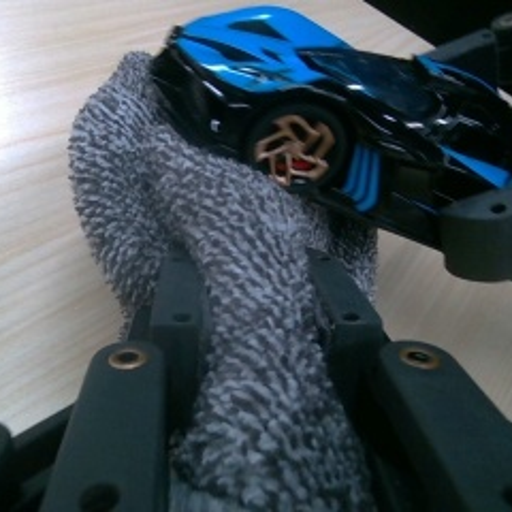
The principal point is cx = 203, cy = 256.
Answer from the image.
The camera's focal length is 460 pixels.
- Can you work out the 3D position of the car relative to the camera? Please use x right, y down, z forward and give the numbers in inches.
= [1.6, -1.1, 4.0]
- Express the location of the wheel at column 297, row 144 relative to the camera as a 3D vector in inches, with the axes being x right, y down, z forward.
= [0.8, -1.0, 4.1]
